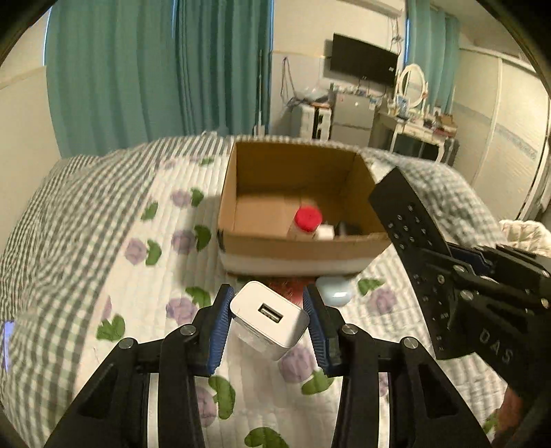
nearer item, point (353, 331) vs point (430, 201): Point (353, 331).
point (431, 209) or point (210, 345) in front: Point (210, 345).
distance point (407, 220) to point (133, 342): 17.1 centimetres.
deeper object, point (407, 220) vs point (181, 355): Point (407, 220).
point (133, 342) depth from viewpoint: 6.3 centimetres.
